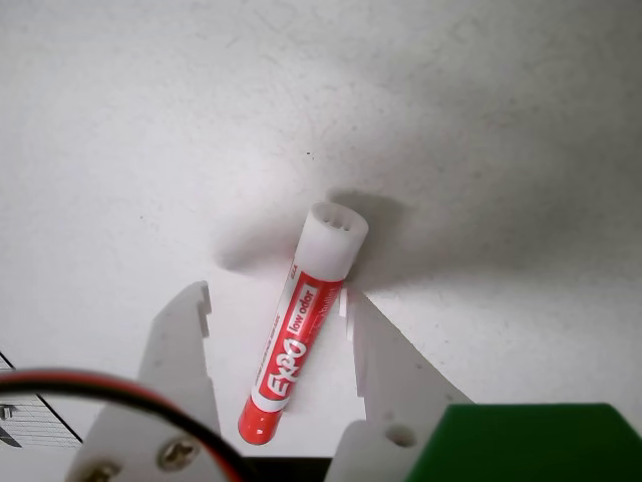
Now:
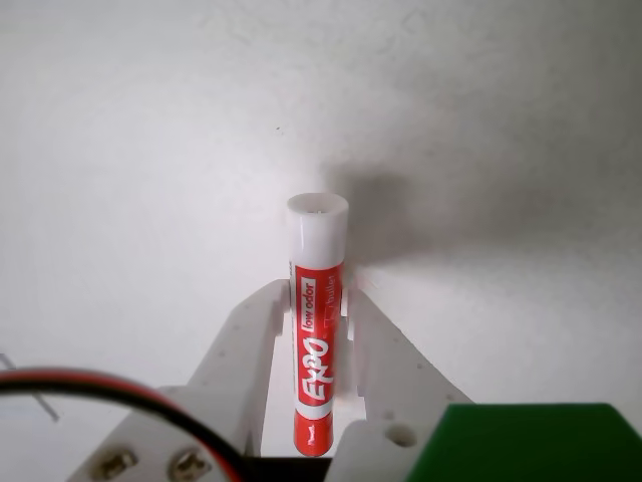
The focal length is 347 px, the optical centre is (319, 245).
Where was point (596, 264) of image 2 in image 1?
out of view
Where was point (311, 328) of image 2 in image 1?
moved
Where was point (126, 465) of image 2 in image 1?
on the gripper
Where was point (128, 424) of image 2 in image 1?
on the gripper
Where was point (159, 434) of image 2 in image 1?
on the gripper
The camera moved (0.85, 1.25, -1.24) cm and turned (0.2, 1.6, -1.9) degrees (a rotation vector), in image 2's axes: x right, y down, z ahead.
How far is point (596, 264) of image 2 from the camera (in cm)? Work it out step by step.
Same point in image 1: out of view, so can't triangulate
Depth by eye ≈ 13.8 cm
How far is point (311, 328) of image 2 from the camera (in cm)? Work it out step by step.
Same point in image 1: it moved, so can't triangulate
Depth by eye ≈ 13.8 cm
